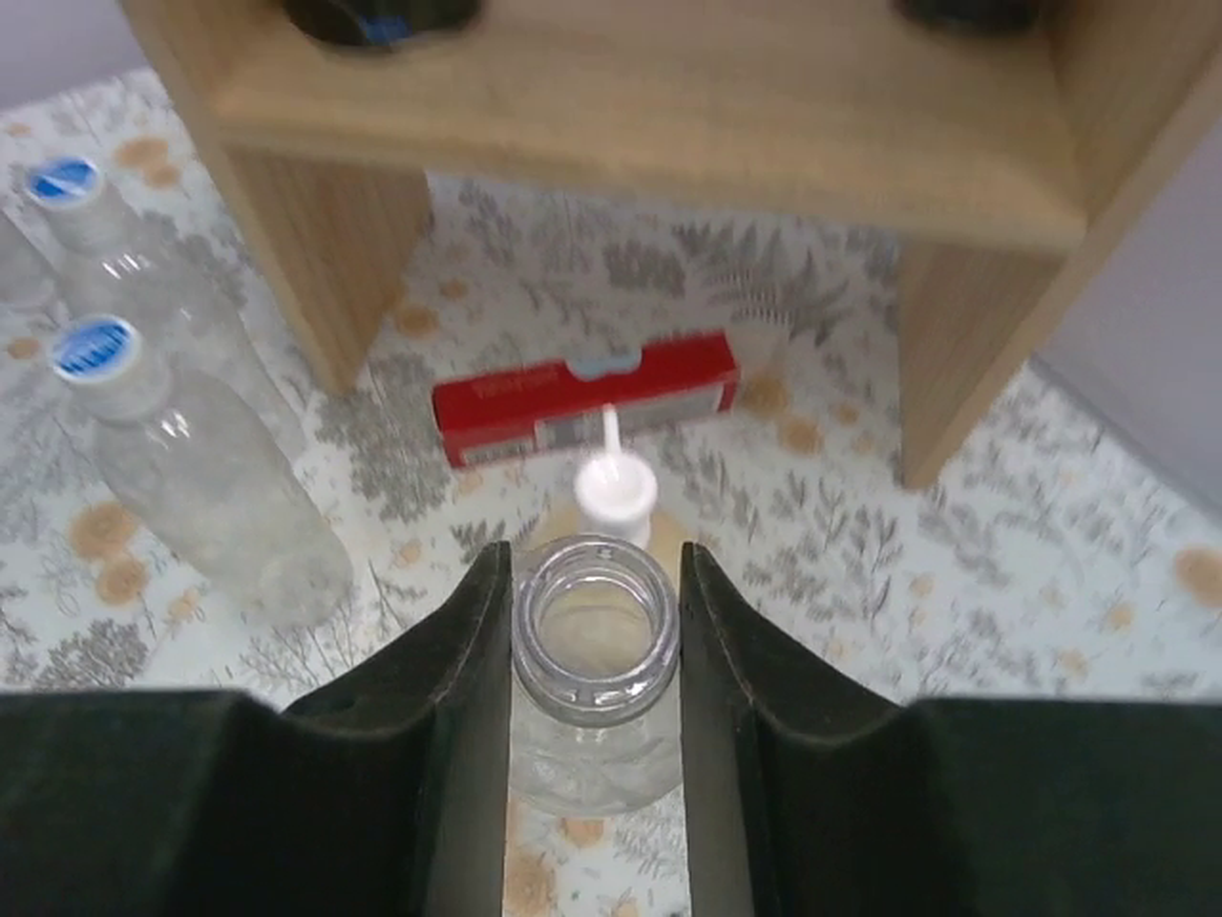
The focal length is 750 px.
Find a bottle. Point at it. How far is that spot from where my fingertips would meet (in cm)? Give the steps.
Where the fingertips would meet: at (604, 563), depth ≈ 14.9 cm
Bottle: at (184, 453), depth ≈ 28.8 cm
Forward = object depth − fingertip depth = 28.8 − 14.9 = 13.9 cm
Right of the fingertips ≈ -16.4 cm
Down from the fingertips ≈ -2.4 cm
Total distance = √(forward² + right² + down²) = √(13.9² + (-16.4)² + (-2.4)²) = 21.6 cm
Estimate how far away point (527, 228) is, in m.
0.594
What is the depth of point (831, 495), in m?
0.476
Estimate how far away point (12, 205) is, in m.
0.600
